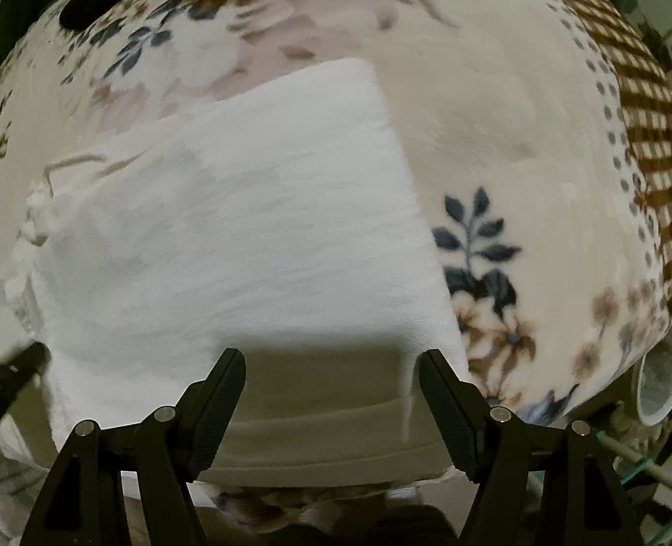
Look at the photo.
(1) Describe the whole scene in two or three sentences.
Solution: A white cloth, folded into a rough rectangle, is spread on a cream surface covering printed with flowers and dark blue leaves. Black gripper parts come in from the bottom and the left edge. A brown and white checked fabric is at the upper right, and a pale round container is partly visible at the right edge.
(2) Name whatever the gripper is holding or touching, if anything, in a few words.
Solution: Possibly touching the white cloth.
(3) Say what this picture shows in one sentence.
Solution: A folded white cloth lies on a cream blanket with a floral pattern, with black gripper fingers reaching in from the bottom of the view.
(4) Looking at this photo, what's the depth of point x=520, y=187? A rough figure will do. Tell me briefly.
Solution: 14 cm, roughly.
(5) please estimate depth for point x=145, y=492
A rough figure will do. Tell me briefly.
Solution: Roughly 4 cm from the viewpoint.
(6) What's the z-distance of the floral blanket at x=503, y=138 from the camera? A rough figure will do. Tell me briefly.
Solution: About 14 cm from the camera.
